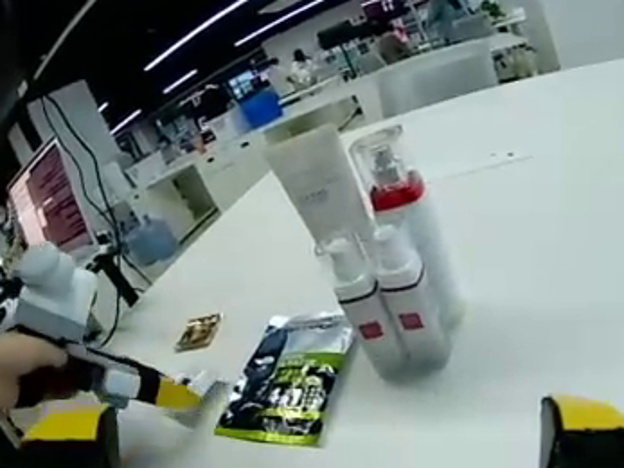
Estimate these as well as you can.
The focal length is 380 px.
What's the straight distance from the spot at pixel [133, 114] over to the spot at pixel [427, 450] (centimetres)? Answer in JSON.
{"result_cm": 617.4}
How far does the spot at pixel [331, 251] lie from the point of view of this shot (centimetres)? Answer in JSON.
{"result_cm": 24.7}
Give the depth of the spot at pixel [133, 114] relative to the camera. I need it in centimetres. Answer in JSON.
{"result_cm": 527.8}
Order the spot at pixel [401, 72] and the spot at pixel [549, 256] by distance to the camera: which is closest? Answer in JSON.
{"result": "spot at pixel [549, 256]"}
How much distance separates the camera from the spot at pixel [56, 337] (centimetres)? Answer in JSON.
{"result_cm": 24.4}
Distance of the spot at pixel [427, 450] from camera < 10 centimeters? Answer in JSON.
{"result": false}
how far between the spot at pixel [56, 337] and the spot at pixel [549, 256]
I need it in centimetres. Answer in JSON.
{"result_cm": 43.6}
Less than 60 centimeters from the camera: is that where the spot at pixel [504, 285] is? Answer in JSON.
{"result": true}
